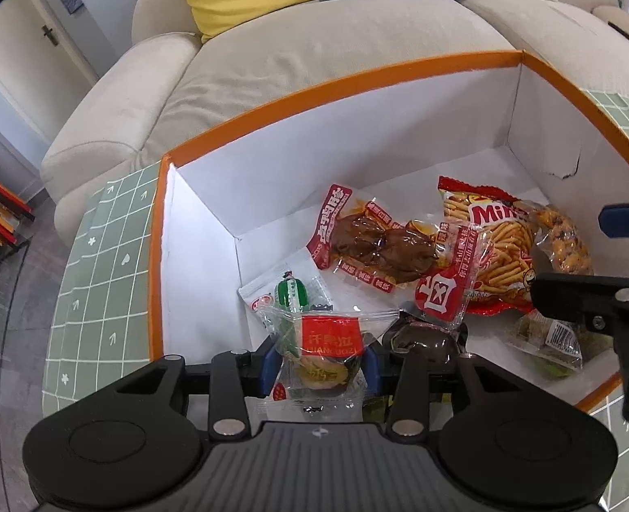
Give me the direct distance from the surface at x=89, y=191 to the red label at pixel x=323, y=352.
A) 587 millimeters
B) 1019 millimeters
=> A
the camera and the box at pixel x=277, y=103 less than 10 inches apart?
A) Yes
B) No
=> A
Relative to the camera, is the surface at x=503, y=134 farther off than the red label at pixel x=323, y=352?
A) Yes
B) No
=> A
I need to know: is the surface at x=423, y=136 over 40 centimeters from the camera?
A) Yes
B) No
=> B
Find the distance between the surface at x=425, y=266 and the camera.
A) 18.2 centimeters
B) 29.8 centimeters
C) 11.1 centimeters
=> A
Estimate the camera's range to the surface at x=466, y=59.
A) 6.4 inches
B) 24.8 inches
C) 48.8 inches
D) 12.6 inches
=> A
